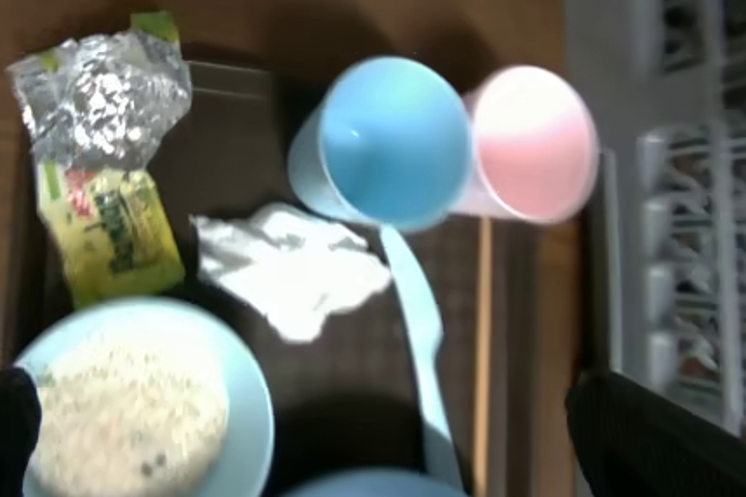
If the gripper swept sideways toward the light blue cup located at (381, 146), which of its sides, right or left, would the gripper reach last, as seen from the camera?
right
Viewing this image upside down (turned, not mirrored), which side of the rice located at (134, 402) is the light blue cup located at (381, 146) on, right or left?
left
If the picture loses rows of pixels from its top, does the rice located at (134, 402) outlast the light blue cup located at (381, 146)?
yes
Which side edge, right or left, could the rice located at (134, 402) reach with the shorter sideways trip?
left
